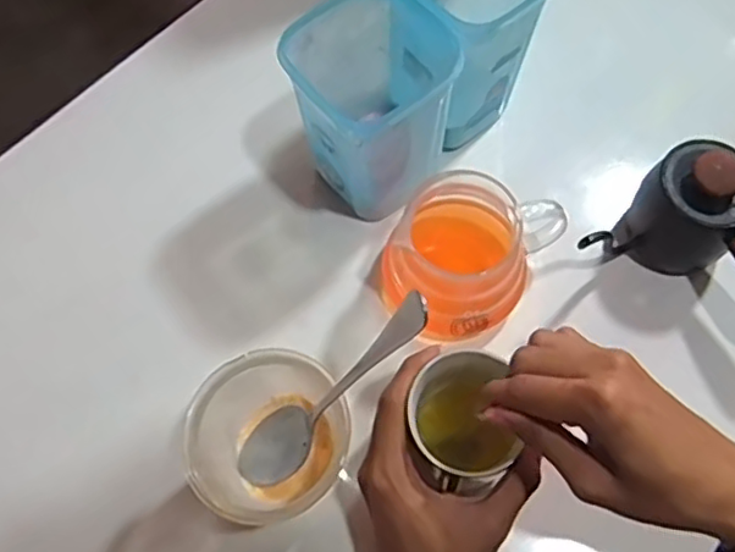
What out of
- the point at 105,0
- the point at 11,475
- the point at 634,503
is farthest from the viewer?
the point at 105,0

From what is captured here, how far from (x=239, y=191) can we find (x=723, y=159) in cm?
35.2

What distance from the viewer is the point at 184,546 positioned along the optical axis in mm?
471

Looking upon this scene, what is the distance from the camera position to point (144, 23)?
5.951 feet

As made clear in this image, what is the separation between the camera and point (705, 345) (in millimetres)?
500

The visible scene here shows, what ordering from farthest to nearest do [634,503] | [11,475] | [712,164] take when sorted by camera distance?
[11,475]
[712,164]
[634,503]

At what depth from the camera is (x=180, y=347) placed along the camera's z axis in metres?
0.516

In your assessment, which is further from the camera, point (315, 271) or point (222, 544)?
point (315, 271)

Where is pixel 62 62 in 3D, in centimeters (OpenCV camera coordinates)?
(-75.5, -53.4, 178.9)

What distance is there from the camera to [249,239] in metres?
0.546

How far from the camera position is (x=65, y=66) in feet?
5.859

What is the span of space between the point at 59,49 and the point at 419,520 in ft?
5.767

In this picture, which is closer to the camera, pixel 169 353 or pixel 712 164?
pixel 712 164

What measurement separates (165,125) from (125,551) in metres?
0.308

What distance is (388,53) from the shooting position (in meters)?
0.508

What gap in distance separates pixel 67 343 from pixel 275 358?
206mm

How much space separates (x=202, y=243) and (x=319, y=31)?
18.7 cm

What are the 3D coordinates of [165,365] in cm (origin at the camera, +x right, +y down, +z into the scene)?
(-13.9, 6.1, 51.2)

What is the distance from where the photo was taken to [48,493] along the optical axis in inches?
19.37

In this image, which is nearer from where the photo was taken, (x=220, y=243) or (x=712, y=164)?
(x=712, y=164)

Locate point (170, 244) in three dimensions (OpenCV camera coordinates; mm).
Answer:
(-148, -25, 548)

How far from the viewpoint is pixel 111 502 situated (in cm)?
48.6

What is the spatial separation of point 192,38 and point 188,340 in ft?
0.778
